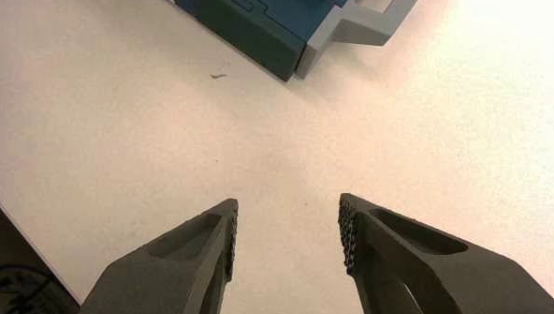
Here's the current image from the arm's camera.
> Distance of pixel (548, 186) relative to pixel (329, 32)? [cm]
It comes to 24.6 cm.
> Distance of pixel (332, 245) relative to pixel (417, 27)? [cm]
It comes to 21.3 cm.
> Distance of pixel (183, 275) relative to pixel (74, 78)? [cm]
It comes to 32.3 cm.
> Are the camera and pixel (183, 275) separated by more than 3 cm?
Yep
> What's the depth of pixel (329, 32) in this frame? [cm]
Roughly 27.7 cm.
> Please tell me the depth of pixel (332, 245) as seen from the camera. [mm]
Maybe 340 mm.
